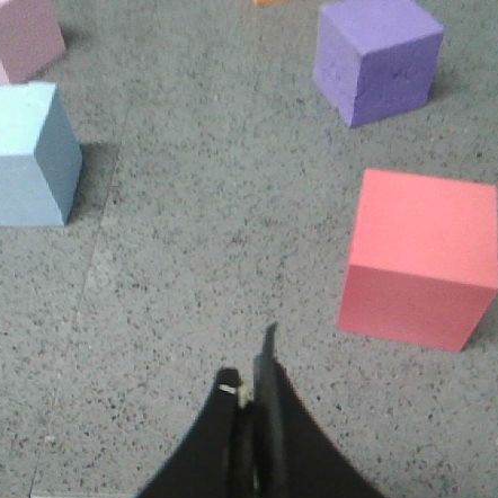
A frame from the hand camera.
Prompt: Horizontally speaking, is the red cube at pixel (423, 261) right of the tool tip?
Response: yes

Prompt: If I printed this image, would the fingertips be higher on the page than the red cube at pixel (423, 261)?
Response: no

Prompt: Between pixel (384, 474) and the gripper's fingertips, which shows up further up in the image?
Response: the gripper's fingertips

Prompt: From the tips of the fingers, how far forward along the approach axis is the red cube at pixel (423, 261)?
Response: around 12.4 cm

